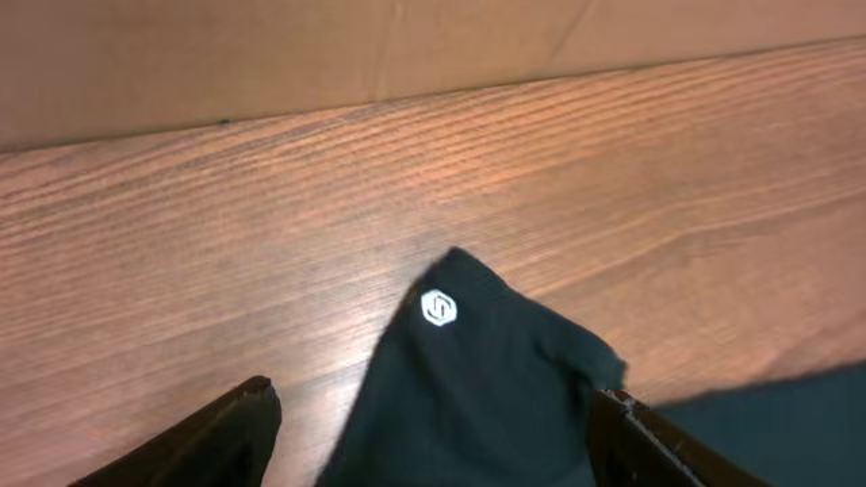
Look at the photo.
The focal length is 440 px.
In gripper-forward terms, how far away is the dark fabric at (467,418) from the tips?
10.8 centimetres
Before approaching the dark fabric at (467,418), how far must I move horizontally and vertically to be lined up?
Right by 1.9 centimetres; down by 12.5 centimetres
